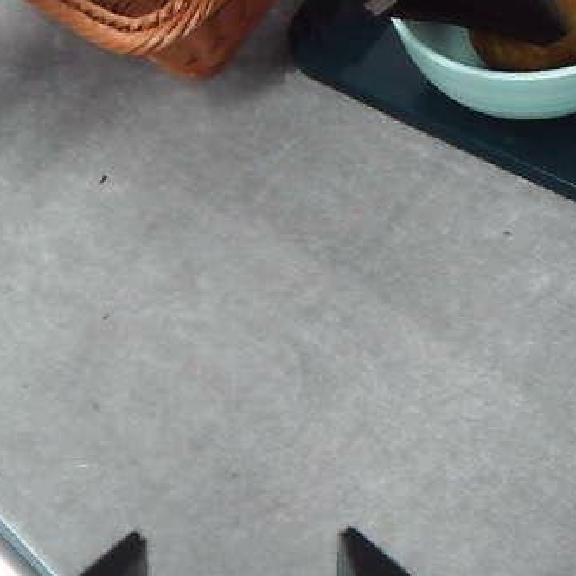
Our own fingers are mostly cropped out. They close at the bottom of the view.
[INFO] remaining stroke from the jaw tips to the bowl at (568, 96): 20 cm
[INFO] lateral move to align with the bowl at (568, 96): Right 12 cm
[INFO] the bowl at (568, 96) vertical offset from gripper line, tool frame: Up 6 cm
